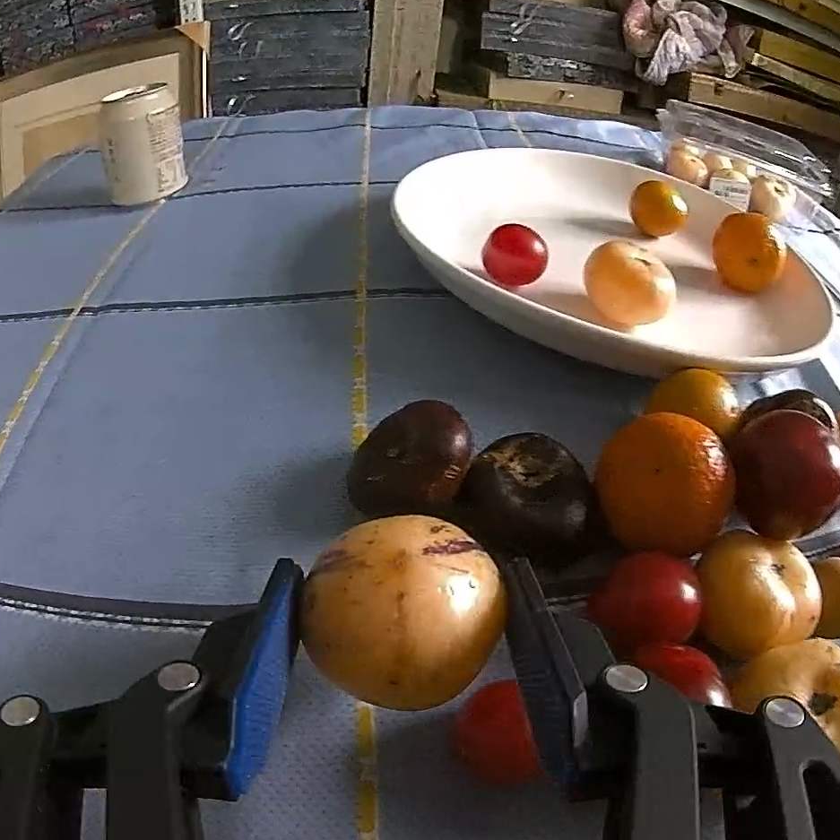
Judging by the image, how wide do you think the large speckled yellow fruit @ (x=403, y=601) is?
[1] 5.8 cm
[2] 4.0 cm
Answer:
[2]
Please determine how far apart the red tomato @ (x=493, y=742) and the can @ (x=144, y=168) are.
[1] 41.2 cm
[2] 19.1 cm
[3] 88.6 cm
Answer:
[1]
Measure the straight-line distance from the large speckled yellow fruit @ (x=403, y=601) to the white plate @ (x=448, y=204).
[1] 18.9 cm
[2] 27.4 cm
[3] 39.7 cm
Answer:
[2]
